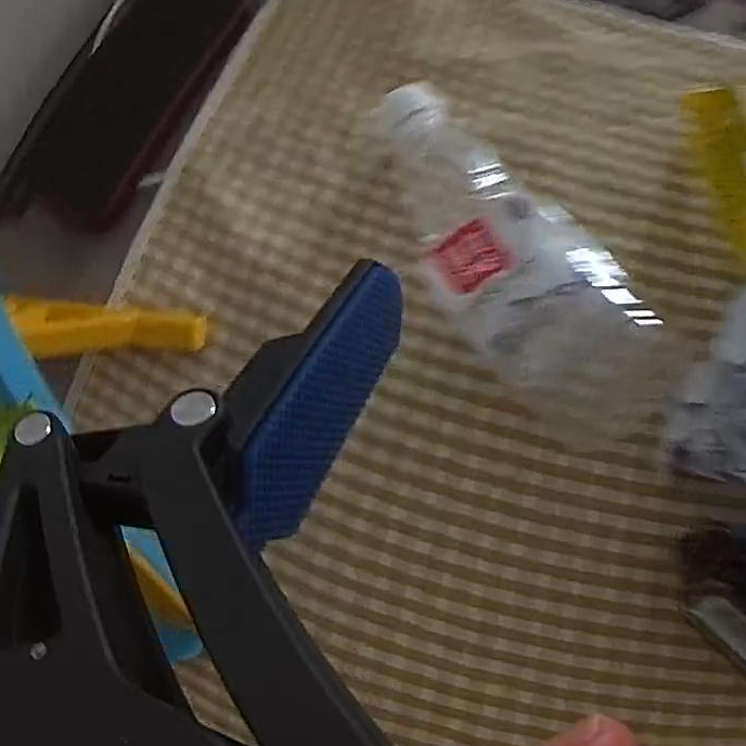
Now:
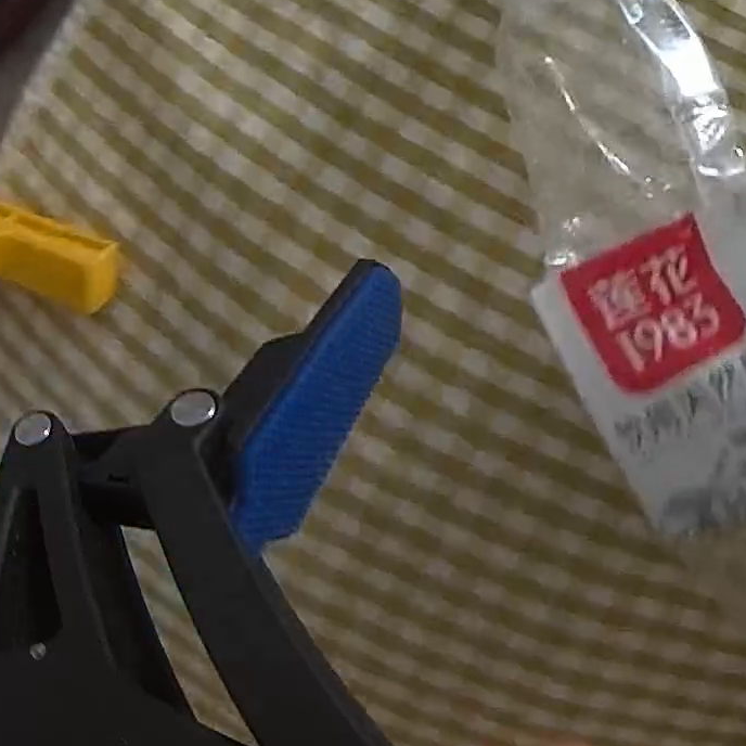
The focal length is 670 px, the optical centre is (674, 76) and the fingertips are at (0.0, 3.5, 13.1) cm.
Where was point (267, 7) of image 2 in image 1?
[275, 182]
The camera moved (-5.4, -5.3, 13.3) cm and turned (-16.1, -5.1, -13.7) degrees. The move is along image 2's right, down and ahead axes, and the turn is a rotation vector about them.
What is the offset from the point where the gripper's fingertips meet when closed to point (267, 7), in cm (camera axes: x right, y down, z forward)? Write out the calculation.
Match in image 1: (275, 182)
Lens distortion: too large to triangulate
Depth ≈ 14.7 cm
Right of the camera ≈ -10.4 cm
Down from the camera ≈ -1.8 cm
Offset = (right, down, depth) − fingertips = (-10.4, -1.8, 14.7) − (0.0, 3.5, 13.1) = (-10.4, -5.3, 1.6) cm
Is that point where the fingertips would close? no
